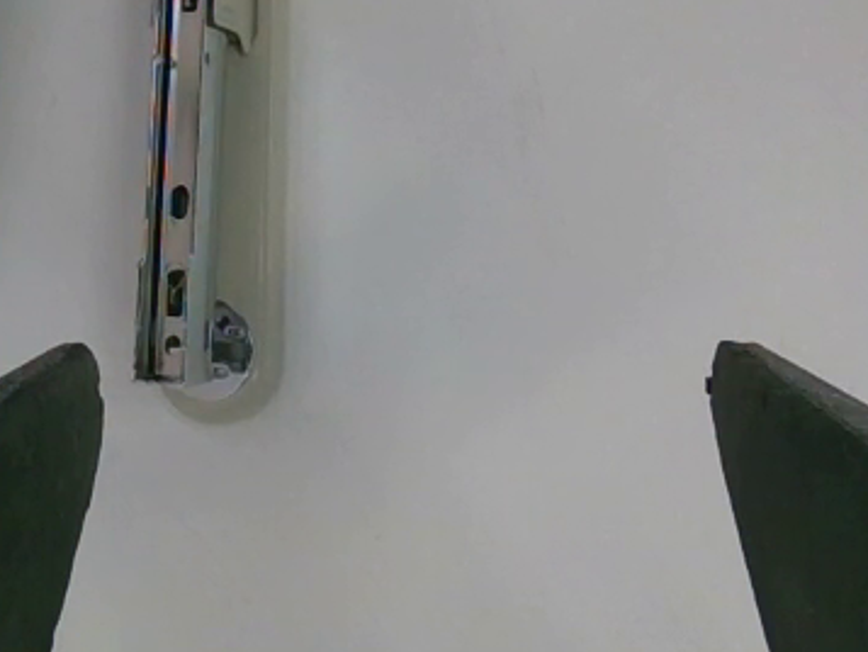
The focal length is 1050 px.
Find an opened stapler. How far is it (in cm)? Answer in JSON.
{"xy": [195, 117], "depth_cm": 27.2}
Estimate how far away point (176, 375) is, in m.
0.270
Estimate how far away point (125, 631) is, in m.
0.308
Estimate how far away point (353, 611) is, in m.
0.287
